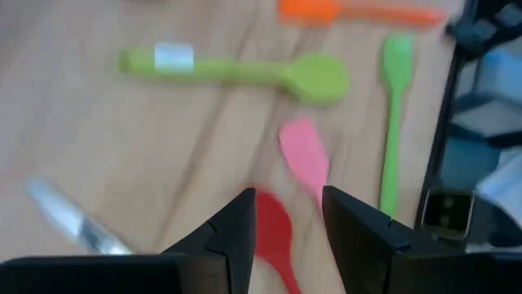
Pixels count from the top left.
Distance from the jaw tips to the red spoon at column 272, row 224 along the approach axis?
8.3 centimeters in the pointing direction.
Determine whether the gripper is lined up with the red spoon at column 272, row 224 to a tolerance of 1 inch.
No
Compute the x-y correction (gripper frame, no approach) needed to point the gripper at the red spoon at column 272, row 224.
Go 0.3 centimeters left and 7.3 centimeters down.
